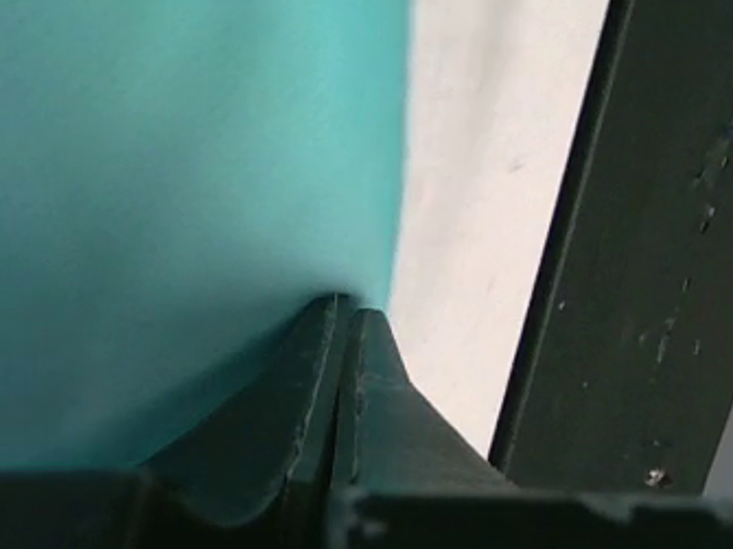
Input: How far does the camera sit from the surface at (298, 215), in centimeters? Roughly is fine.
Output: about 14 cm
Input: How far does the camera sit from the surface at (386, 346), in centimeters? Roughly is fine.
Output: about 12 cm
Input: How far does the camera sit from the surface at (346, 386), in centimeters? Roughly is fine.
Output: about 11 cm
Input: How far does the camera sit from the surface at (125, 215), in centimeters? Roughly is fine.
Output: about 12 cm
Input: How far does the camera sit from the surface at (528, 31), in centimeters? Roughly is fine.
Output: about 17 cm
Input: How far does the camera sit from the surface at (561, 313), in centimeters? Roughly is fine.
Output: about 21 cm
